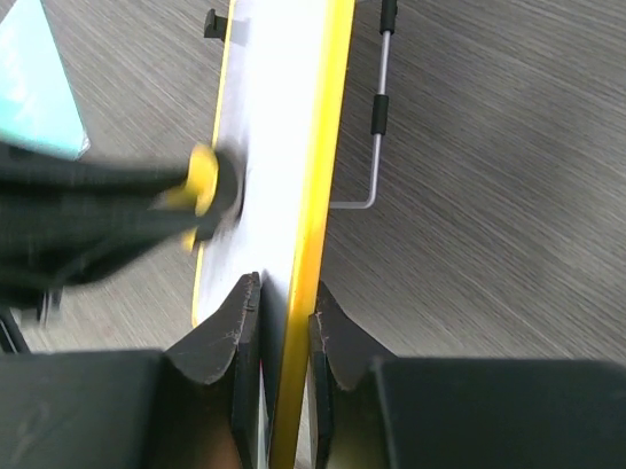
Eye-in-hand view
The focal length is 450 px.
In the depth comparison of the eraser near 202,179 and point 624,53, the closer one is the eraser near 202,179.
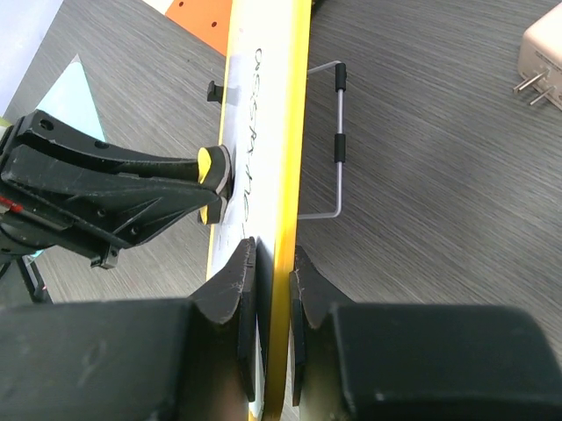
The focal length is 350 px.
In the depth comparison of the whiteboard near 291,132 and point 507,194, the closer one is the whiteboard near 291,132.
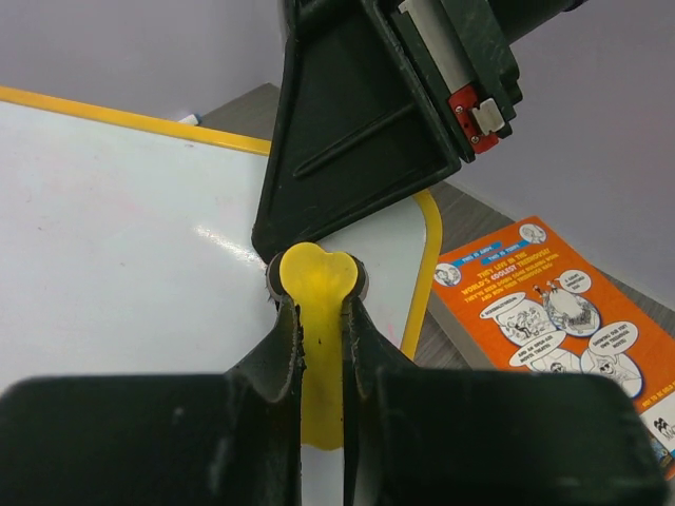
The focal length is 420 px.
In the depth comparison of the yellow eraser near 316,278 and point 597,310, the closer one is the yellow eraser near 316,278.
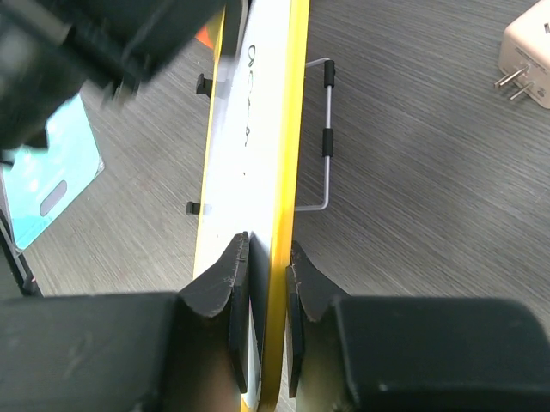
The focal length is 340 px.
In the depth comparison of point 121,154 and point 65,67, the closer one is point 65,67.
